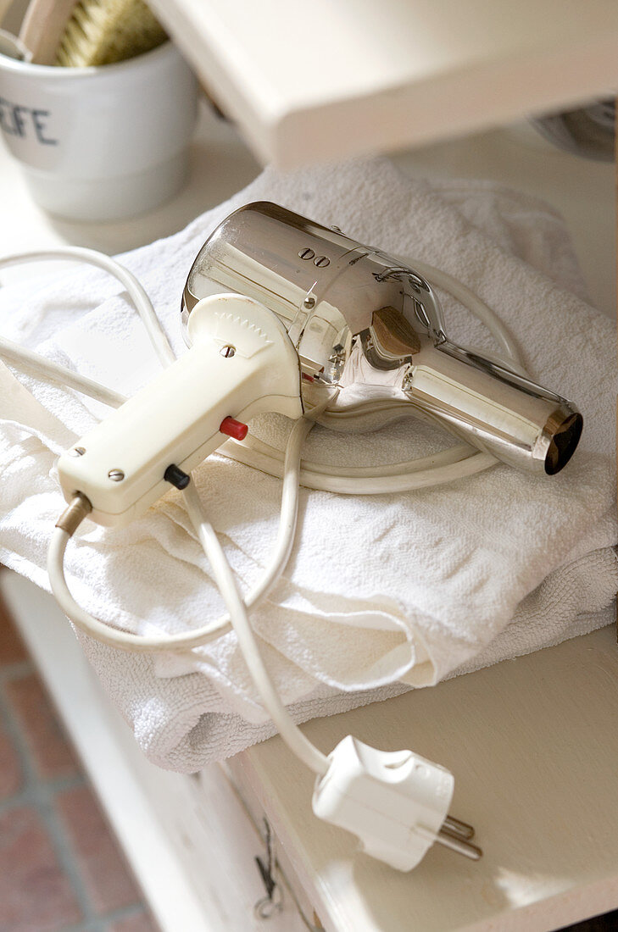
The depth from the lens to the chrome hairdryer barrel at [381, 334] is 24 inches.
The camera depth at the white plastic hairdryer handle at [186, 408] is 24 inches.
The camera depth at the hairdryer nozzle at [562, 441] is 24 inches.
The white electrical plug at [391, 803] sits 21 inches from the camera.
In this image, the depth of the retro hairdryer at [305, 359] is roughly 25 inches.
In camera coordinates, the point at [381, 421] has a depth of 25 inches.
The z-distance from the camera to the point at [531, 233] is 30 inches.
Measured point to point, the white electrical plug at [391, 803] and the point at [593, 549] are 6 inches apart.
